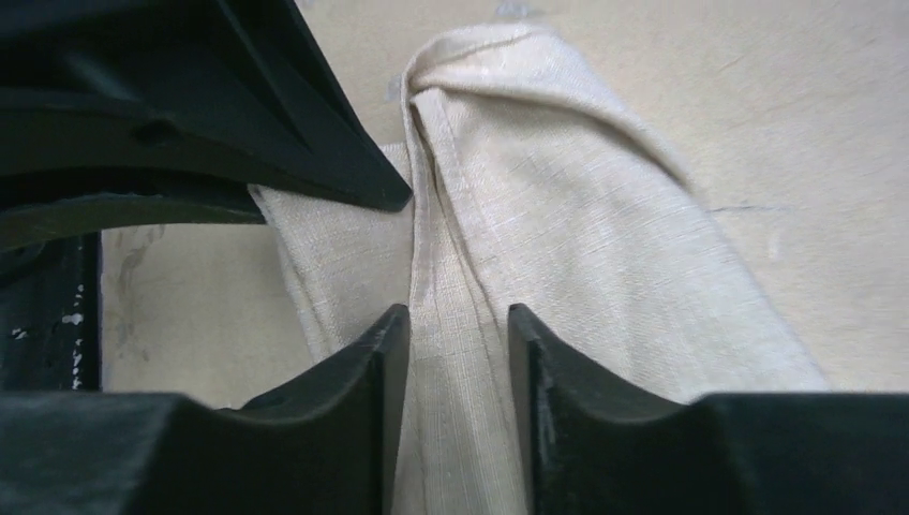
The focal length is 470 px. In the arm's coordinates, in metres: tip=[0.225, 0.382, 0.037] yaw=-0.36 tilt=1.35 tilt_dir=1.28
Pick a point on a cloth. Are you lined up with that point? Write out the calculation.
Cloth: pixel (556, 222)
Spot straight below the gripper: (477, 335)
Error right in the image ≈ 0.033 m
Error up in the image ≈ 0.035 m
Image right, in the arm's axes = (cos(yaw), sin(yaw)) = (cos(-0.36), sin(-0.36)) = (0.936, -0.352)
Image up, in the arm's axes = (-sin(yaw), cos(yaw)) = (0.352, 0.936)
Move = error right * image right + error up * image up = 0.033 * (0.936, -0.352) + 0.035 * (0.352, 0.936) = (0.043, 0.021) m
New position = tip + move = (0.225, 0.382) + (0.043, 0.021) = (0.268, 0.403) m
Distance to move = sqrt(0.043^2 + 0.021^2) = 0.048 m
Lined up (within 0.02 m)? 0.048 >= 0.02, so no
